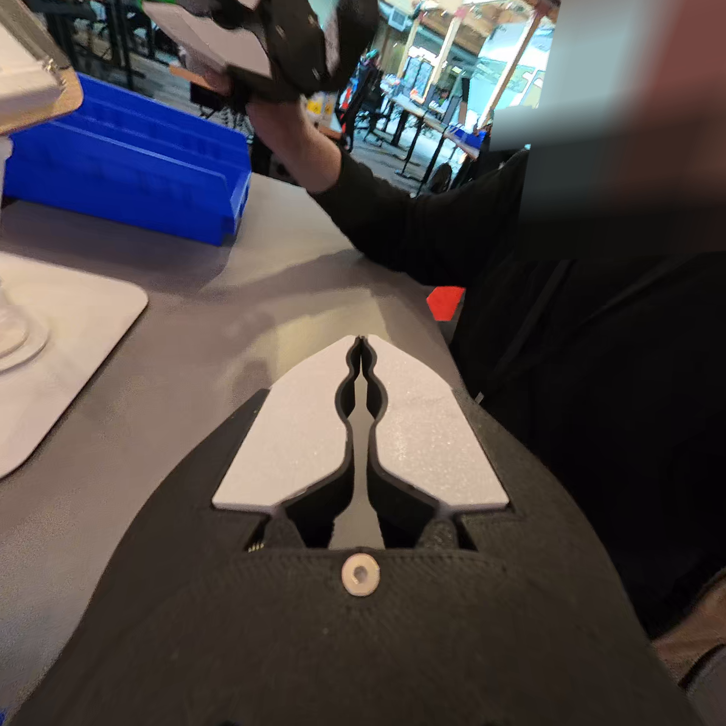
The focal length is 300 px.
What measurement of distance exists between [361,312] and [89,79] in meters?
0.501

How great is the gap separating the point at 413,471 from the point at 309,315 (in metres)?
0.360

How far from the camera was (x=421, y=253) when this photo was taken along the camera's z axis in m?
0.515

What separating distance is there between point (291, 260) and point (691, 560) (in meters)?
0.600

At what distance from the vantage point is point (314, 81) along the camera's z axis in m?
0.303

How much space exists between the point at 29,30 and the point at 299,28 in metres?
0.205

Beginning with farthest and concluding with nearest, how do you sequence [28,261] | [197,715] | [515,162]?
[515,162]
[28,261]
[197,715]

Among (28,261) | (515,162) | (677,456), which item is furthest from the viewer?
(515,162)

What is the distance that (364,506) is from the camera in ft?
0.856

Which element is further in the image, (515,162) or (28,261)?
(515,162)

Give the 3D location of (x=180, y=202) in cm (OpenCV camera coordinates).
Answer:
(-23.0, -20.4, 38.5)

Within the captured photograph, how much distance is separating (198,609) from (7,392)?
0.297m

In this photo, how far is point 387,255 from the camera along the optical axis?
551 millimetres

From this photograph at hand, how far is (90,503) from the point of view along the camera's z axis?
0.657 ft

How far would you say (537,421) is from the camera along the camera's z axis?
333 millimetres

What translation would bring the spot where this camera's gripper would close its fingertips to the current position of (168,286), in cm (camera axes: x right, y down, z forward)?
(-22.7, -8.0, 21.4)

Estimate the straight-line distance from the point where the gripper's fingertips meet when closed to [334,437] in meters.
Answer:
0.071

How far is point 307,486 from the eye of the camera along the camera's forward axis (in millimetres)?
66

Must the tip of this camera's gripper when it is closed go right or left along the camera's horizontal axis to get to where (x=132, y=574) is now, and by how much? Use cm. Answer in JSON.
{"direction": "left", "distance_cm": 3.9}

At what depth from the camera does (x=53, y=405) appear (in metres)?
0.228

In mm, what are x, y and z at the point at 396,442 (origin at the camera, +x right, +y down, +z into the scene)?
(8, 20, 77)

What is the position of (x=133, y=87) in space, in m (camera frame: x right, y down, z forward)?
(-2.220, -2.662, 2.944)

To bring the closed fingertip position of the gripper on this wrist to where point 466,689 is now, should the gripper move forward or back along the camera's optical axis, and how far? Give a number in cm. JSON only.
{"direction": "back", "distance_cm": 10.4}

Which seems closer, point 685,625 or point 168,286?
point 168,286

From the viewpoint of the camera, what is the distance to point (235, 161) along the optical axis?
0.526m

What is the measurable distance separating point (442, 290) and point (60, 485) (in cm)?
168.7

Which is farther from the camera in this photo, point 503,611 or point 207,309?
point 207,309
